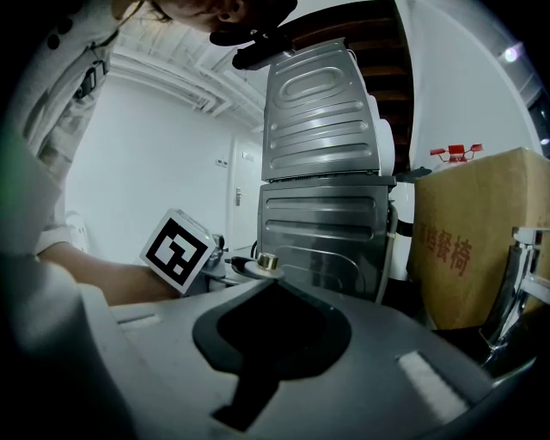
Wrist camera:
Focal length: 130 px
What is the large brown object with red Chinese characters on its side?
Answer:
It is a cardboard box.
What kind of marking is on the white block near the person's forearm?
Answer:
It has a black-and-white square fiducial marker, similar to a simple QR code.
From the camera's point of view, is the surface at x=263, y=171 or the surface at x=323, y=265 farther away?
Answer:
surface at x=263, y=171
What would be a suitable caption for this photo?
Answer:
A fisheye view of a white-walled room with stacked grey metal panels and a person leaning in from the left.
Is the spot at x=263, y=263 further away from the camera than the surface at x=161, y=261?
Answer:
Yep
